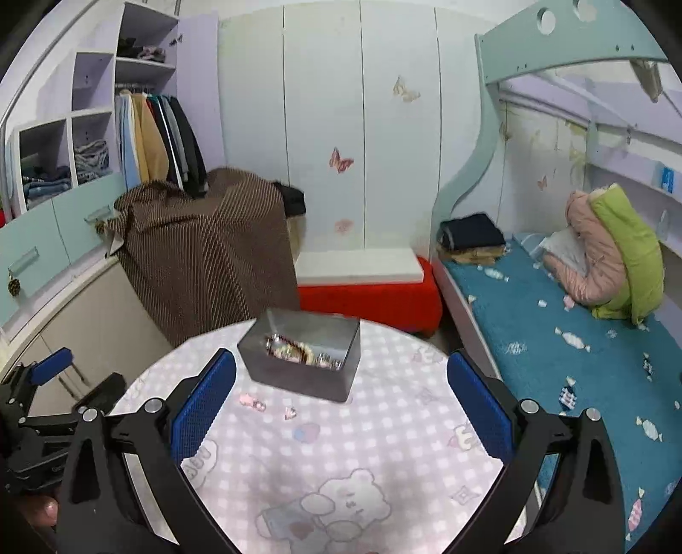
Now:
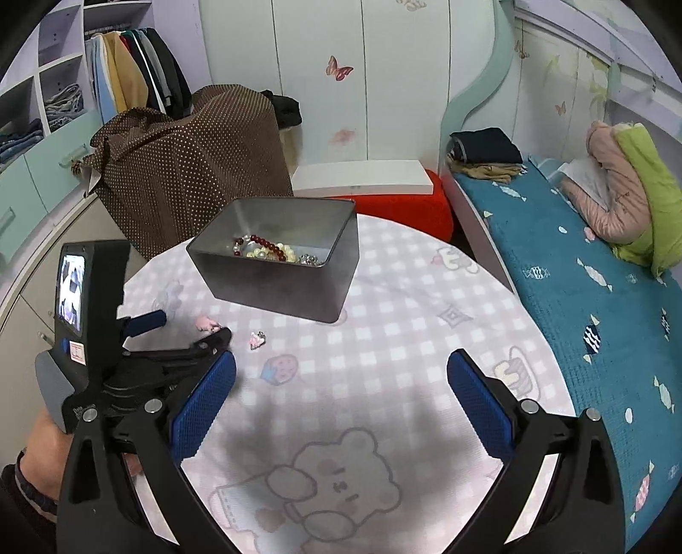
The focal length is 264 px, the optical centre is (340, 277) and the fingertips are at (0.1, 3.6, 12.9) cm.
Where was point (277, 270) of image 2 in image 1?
[307, 369]
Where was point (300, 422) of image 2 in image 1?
[323, 466]
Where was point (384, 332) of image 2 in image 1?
[378, 409]
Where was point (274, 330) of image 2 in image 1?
[301, 406]
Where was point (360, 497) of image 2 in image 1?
[365, 511]
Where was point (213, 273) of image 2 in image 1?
[252, 364]
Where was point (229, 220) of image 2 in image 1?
[263, 323]
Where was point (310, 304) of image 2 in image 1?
[327, 390]
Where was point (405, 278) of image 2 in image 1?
[393, 370]
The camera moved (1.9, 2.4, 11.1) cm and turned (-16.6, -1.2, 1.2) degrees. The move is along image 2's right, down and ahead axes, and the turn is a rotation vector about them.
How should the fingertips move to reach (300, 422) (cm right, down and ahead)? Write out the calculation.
Match in image 1: (323, 466)
Lens distortion: too large to triangulate
Depth by eye ~ 16.8 cm
Right of the camera ~ -2.9 cm
Down from the camera ~ 10.4 cm
Offset = (right, down, depth) - fingertips = (-2.9, 10.4, 16.8) - (0.1, 3.6, 12.9) = (-3.0, 6.8, 3.9) cm
Between the fingers? no
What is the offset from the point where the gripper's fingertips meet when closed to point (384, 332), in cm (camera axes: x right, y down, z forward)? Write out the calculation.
Match in image 1: (378, 409)
Lens distortion: too large to triangulate
Depth by eye ~ 21.5 cm
Right of the camera = (x - centre x) * depth / focal length = (384 - 340) * 21.5 / 264 = 3.6 cm
Down from the camera = (y - centre y) * depth / focal length = (332 - 277) * 21.5 / 264 = 4.5 cm
Offset = (right, down, depth) - fingertips = (3.6, 4.5, 21.5) - (0.1, 3.6, 12.9) = (3.5, 0.9, 8.6) cm
Between the fingers? no
